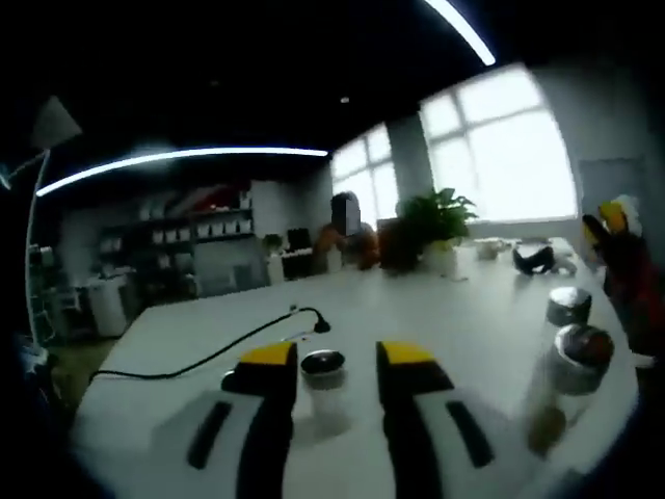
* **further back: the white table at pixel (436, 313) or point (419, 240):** Point (419, 240)
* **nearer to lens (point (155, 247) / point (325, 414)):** Point (325, 414)
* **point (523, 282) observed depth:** 0.50m
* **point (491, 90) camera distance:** 1.56m
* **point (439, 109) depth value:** 2.30m
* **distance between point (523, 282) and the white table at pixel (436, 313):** 0.36m
